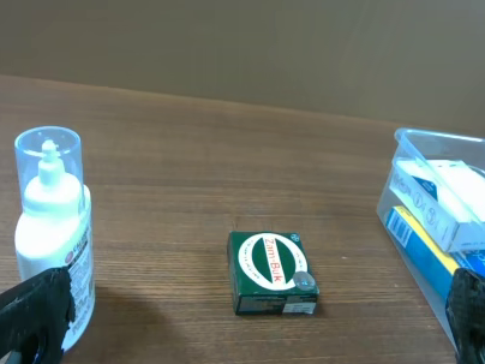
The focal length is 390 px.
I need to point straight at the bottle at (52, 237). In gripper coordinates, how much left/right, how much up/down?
Shift 10.5 centimeters left and 5.2 centimeters down.
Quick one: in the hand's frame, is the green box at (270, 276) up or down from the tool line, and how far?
It's 14.2 centimeters down in the gripper's frame.
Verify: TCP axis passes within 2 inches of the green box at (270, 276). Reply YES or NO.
NO
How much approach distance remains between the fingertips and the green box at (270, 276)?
About 15.0 centimeters.
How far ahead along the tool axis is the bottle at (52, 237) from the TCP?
The bottle at (52, 237): 8.4 centimeters.
